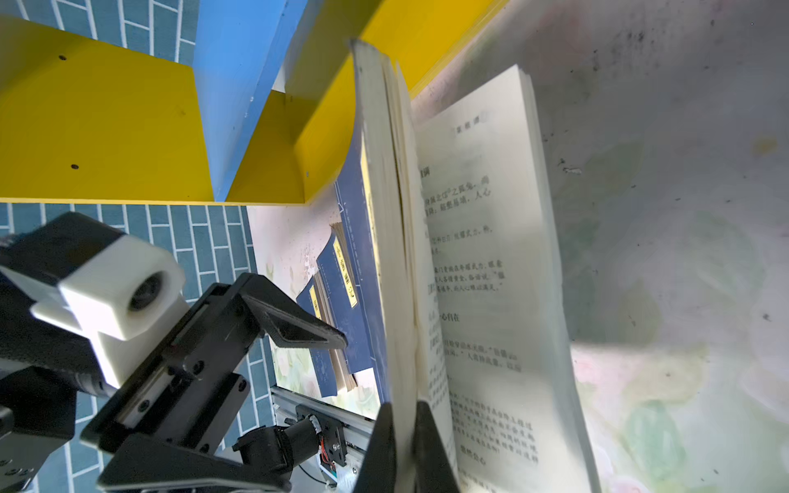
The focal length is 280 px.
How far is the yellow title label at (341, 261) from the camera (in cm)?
37.1
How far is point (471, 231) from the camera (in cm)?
12.5
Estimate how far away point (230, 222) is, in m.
0.803
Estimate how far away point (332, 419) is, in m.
0.495
